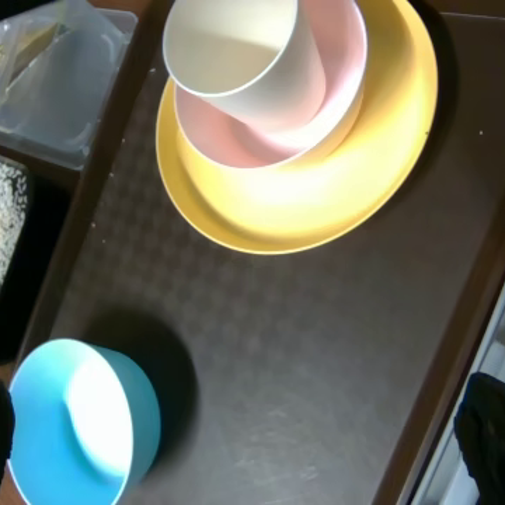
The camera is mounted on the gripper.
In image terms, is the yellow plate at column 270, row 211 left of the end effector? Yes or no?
No
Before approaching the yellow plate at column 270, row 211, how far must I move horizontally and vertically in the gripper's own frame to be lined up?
Shift 1.0 in to the right and 1.1 in down.
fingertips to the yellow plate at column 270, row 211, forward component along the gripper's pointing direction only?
Something like 8.2 in.
